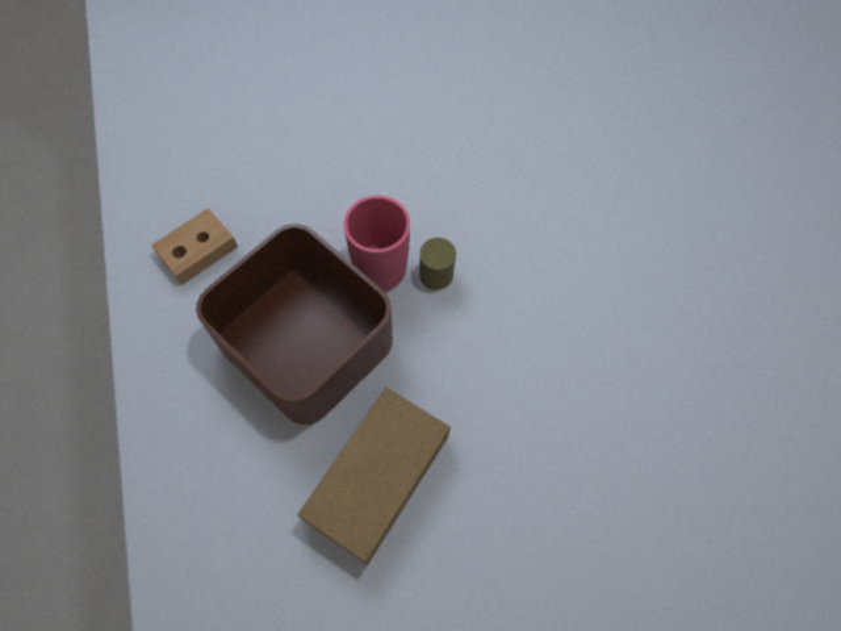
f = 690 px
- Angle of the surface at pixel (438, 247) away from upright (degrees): 90
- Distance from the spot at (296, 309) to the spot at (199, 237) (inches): 4.8
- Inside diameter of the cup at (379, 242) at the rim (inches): 2.0
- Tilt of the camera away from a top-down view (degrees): 24
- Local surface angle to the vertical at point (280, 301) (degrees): 90
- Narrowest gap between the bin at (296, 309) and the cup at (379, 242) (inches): 0.4
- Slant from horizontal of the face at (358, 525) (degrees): 0
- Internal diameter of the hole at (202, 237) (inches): 0.5
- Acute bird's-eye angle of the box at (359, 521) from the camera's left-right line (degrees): 58
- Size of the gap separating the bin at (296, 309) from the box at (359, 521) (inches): 1.1
